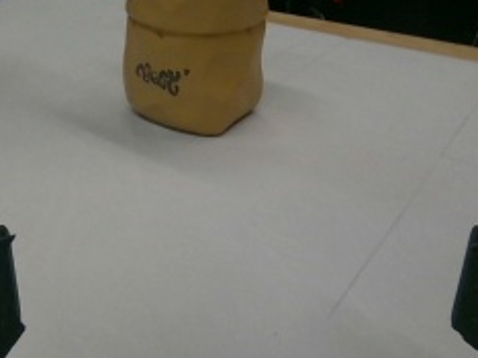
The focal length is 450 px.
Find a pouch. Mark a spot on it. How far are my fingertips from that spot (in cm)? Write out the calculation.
Where the fingertips would meet: at (232, 254), depth ≈ 11.2 cm
Pouch: at (195, 60), depth ≈ 22.9 cm
Ahead = object depth − fingertip depth = 22.9 − 11.2 = 11.7 cm
Right of the fingertips ≈ -1.0 cm
Down from the fingertips ≈ -9.3 cm
Straight-line distance = √(ahead² + right² + down²) = √(11.7² + (-1.0)² + (-9.3)²) = 15.0 cm
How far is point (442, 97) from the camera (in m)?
0.291
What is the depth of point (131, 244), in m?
0.191
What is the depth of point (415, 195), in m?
0.211
